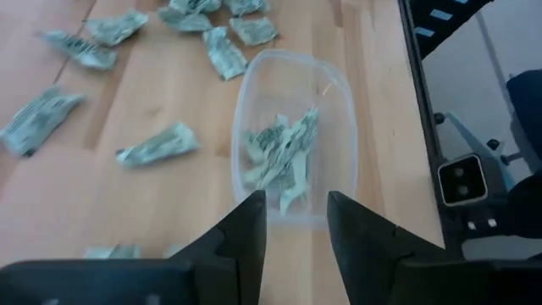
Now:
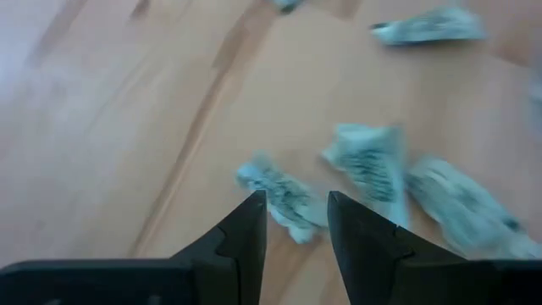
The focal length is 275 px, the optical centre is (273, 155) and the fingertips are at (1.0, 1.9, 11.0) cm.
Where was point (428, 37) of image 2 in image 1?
[156, 157]
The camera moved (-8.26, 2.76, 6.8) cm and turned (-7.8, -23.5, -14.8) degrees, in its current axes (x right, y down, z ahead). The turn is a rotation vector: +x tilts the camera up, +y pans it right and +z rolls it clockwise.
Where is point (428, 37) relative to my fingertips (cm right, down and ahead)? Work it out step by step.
In image 1: (156, 157)
Lens distortion: small
Without the rotation = (156, 157) rotated by (7.8, 23.5, 14.8) degrees = (281, 107)
Parallax in x = 281 − 428 = -147 px
Pixels from centre = 281 − 273 = 8 px
Depth = (focal length × move right − pixels from centre × move ahead) / parallax = (275 × (-8.26) − 8 × 6.8) / (-147) = (-2271.5 − 54.4) / (-147) = -2325.9 / (-147) = 15.8 cm
Right of the camera = (x − centre x) × depth / focal length = (428 − 273) × 15.8 / 275 = 8.9 cm
Down from the camera = (y − centre y) × depth / focal length = (37 − 155) × 15.8 / 275 = -6.8 cm
From the fingertips = (right, down, depth) − fingertips = (8.9, -6.8, 15.8) − (1.0, 1.9, 11.0) = (7.9, -8.7, 4.8) cm
Between the fingers? no
